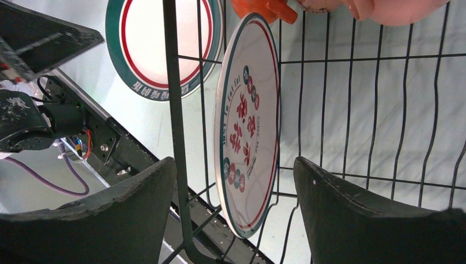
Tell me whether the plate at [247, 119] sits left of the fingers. No.
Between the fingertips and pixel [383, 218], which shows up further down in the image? Pixel [383, 218].
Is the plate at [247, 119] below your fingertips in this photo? No.
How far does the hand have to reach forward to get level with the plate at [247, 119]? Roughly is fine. 4 centimetres.
